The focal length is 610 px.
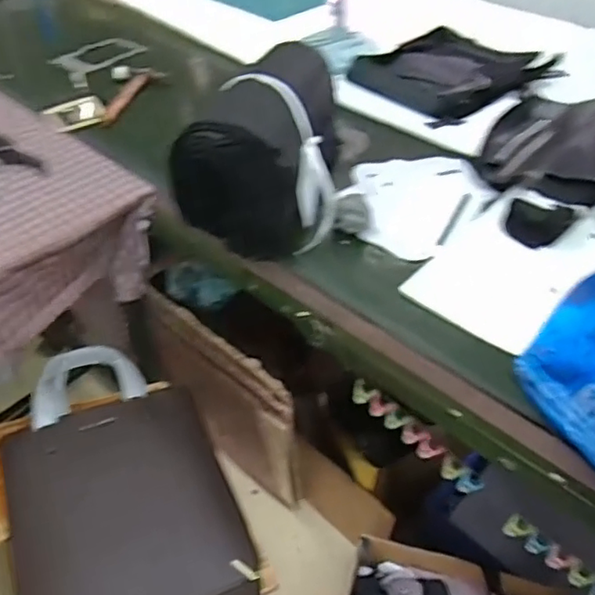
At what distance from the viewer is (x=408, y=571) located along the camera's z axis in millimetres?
1178

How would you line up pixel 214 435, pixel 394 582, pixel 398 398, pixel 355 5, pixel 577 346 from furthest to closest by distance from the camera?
pixel 355 5 > pixel 214 435 > pixel 394 582 > pixel 398 398 > pixel 577 346

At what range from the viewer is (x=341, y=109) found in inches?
53.57

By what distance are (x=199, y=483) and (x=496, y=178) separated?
0.76m

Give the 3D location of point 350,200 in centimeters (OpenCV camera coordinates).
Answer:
(8.8, -16.0, 101.6)

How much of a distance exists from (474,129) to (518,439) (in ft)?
2.34

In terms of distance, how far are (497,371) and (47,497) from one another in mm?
679

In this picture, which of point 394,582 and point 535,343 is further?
point 394,582

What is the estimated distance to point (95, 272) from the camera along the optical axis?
3.622 ft

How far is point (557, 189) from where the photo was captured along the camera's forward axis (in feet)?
3.54

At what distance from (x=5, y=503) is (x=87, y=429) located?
16.1cm

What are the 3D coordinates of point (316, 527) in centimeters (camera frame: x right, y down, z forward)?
(4.5, 53.4, 142.2)

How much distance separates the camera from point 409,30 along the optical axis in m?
1.74

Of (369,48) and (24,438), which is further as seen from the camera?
(369,48)

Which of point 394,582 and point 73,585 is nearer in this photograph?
point 73,585

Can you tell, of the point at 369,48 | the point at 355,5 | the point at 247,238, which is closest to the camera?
the point at 247,238

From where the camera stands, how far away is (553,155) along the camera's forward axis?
3.986ft

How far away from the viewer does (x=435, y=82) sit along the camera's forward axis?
1.37 m

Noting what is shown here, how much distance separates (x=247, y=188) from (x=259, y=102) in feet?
0.68

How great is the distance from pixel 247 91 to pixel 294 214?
231 millimetres

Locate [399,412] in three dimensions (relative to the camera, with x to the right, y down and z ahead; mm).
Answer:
(149, 169, 895)

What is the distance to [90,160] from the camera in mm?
1121

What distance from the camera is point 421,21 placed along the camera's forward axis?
68.53 inches
